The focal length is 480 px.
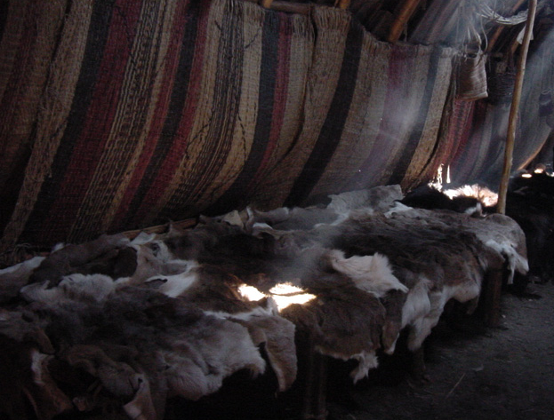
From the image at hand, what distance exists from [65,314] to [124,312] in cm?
17

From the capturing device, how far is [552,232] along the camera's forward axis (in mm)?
4200

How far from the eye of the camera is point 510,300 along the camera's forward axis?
358cm

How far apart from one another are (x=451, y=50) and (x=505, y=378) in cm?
264

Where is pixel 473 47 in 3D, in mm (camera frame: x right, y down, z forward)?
(1869, -1548, 4616)

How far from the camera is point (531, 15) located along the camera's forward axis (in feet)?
11.7

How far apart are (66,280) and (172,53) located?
112 cm

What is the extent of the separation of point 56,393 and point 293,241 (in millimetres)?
1531

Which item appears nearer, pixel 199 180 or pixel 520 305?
pixel 199 180

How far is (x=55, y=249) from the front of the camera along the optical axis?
2004 millimetres

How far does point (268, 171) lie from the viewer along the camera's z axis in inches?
119

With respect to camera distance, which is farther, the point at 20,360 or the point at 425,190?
the point at 425,190

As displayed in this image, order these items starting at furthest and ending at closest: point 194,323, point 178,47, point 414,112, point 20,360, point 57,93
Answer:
point 414,112 → point 178,47 → point 57,93 → point 194,323 → point 20,360

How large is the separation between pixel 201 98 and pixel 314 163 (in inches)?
44.4

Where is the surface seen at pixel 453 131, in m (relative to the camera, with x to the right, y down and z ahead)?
(1.71, -0.76, 4.72)

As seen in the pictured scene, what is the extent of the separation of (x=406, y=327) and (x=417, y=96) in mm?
2305

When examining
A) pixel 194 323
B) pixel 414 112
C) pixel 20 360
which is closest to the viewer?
pixel 20 360

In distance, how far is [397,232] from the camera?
2995mm

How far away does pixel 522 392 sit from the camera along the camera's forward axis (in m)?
2.23

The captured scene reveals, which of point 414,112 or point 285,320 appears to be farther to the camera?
point 414,112

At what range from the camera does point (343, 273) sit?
2.17 meters

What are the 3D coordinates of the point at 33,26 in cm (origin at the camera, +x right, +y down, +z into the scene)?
(-86, -65, 171)

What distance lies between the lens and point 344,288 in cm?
200
